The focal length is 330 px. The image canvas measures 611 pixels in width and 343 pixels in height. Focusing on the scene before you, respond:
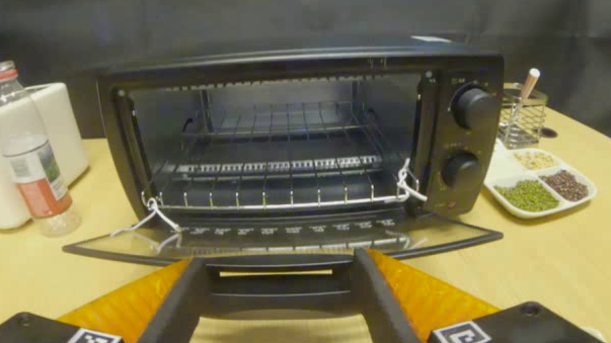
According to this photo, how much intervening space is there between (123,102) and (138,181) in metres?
0.095

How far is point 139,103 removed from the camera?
0.260m

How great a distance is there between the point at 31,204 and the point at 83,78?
370 millimetres

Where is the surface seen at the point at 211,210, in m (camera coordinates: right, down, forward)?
(-0.097, 0.049, 0.327)

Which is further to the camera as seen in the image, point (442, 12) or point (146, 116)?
point (442, 12)

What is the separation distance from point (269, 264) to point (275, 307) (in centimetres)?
2.5

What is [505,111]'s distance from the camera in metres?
0.461

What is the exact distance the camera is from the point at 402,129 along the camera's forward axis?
0.310m

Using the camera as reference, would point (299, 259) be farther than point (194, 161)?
No

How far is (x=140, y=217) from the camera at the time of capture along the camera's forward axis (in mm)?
314

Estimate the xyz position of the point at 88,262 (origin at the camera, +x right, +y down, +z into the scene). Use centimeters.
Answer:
(-23.6, 13.0, 29.5)

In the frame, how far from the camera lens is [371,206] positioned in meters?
0.330

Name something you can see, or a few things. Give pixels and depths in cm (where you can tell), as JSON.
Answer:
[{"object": "plastic bottle", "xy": [26, 161], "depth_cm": 26.3}, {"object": "wire rack", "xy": [280, 167]}, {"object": "wire cup", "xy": [521, 120]}, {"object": "black electric oven", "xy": [444, 136], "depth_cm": 26.4}]

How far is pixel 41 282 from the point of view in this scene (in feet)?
0.825

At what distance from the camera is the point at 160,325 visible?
90 millimetres

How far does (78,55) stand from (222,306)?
24.72 inches

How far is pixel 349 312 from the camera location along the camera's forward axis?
0.149 m

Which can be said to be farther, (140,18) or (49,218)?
(140,18)
